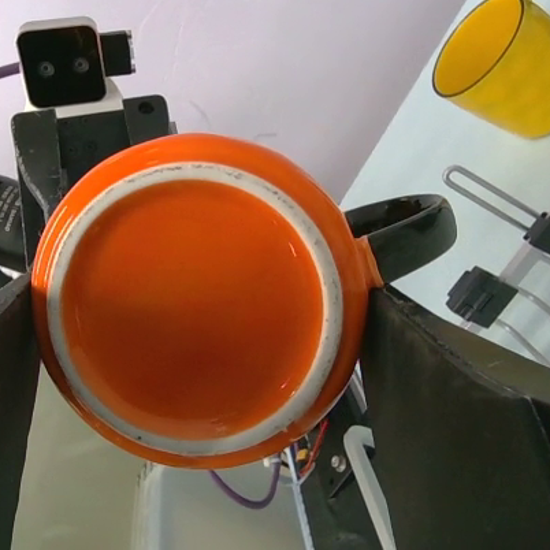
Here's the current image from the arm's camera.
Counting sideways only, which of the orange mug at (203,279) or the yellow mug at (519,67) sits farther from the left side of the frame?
the yellow mug
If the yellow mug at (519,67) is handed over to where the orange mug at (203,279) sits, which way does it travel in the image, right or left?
left
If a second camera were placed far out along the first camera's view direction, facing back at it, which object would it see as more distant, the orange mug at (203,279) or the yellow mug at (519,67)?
the orange mug
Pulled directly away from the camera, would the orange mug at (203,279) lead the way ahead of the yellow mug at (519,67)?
no
